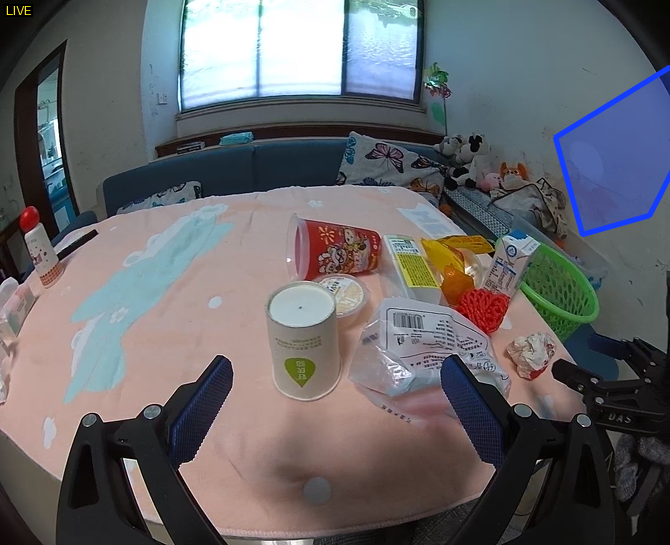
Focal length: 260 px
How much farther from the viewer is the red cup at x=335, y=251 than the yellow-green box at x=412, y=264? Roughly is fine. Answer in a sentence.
The additional distance from the camera to the red cup at x=335, y=251, beyond the yellow-green box at x=412, y=264, is 46 mm.
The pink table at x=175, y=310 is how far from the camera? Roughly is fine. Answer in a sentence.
The depth of the pink table at x=175, y=310 is 288 mm.
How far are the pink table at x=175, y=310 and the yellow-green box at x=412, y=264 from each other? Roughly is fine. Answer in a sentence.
The pink table at x=175, y=310 and the yellow-green box at x=412, y=264 are 292 mm apart.
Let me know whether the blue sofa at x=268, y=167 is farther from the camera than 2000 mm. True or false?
False
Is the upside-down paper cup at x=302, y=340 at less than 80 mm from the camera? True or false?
False
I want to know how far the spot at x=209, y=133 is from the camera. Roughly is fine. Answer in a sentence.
Along the camera's viewing axis, the spot at x=209, y=133 is 1476 mm out.
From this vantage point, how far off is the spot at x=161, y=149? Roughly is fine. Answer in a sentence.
Looking through the camera, the spot at x=161, y=149 is about 1245 mm away.
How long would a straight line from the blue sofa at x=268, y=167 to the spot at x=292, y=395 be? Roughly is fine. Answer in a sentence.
Taking depth into account, the blue sofa at x=268, y=167 and the spot at x=292, y=395 are 1289 mm apart.
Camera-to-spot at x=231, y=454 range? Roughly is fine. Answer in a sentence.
The camera sees the spot at x=231, y=454 at a depth of 164 mm.
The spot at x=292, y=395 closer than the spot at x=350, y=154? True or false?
True
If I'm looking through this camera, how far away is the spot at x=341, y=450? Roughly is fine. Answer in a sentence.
The scene depth at the spot at x=341, y=450 is 175 mm.
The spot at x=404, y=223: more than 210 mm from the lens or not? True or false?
True
